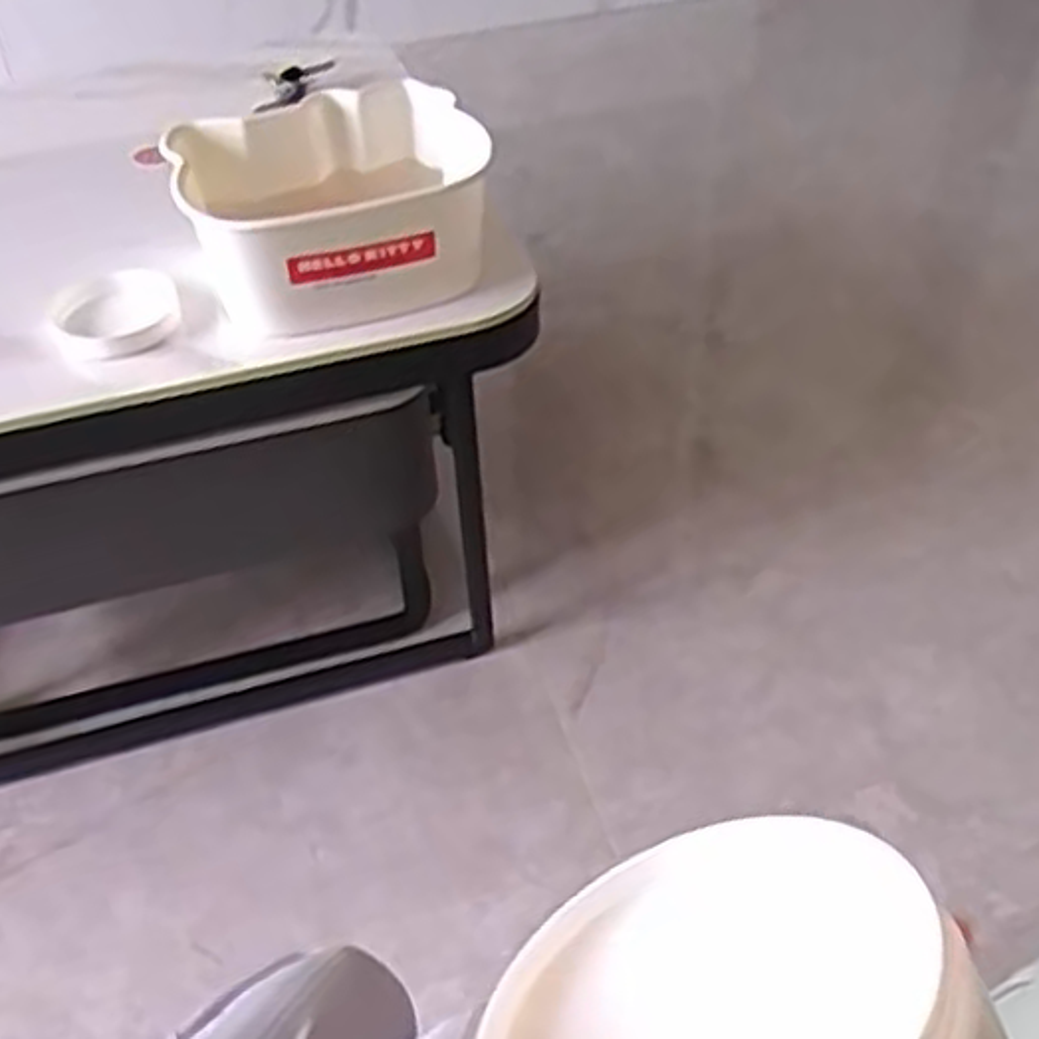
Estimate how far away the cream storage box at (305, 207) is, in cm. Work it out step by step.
Opposite edges: (157, 150), (491, 150)
Actual size ~ 29.3 cm
Size in pixels = 491 - 157 = 334 px
Focal length ~ 1170 px
Distance = focal length * actual size / size in pixels = 1170 * 29.3 / 334 = 102.6 cm
